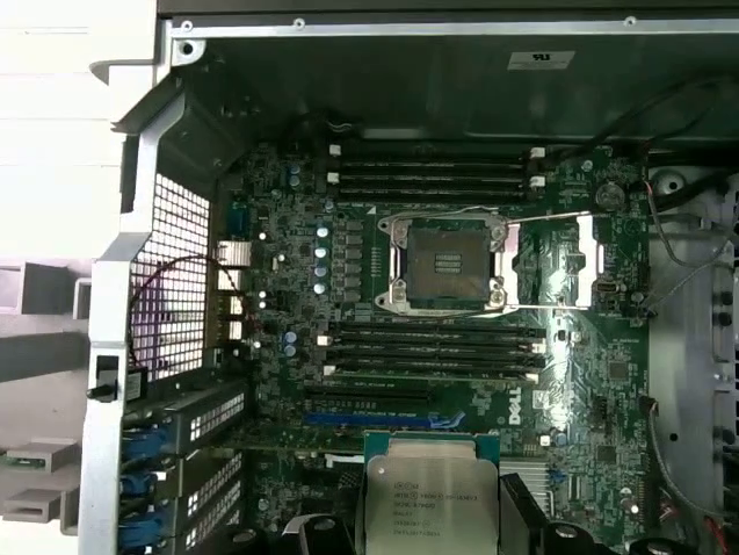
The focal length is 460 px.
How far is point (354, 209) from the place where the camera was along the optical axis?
1.105 feet

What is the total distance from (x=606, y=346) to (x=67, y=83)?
1.549 ft

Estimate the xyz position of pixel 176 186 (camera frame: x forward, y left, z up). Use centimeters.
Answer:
(26.3, 11.0, 5.2)

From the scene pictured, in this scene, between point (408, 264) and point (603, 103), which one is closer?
point (603, 103)

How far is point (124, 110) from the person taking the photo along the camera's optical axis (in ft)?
0.661

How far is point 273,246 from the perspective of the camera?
13.38 inches

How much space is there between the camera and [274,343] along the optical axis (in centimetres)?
33.5

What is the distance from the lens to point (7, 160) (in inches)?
15.02

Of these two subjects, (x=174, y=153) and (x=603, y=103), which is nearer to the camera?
(x=174, y=153)

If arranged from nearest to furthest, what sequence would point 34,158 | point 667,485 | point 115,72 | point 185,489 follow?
point 115,72 → point 185,489 → point 667,485 → point 34,158

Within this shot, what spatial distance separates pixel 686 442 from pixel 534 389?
0.392 feet

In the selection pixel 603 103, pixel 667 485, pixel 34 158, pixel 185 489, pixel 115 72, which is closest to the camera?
pixel 115 72

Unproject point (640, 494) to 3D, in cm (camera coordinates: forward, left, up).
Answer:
(31.2, -18.8, -15.0)

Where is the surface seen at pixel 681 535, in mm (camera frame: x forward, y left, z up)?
(309, -214, -177)

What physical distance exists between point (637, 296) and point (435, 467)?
0.823 ft

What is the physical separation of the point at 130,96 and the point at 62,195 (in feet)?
0.752

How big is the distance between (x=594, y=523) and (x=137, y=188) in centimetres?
35.3

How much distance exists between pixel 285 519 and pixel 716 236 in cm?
37.5

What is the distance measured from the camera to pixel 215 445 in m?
0.265

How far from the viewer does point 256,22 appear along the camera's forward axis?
0.197m

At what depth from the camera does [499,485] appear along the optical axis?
138mm

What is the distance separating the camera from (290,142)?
0.344m

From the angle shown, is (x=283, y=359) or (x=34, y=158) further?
(x=34, y=158)
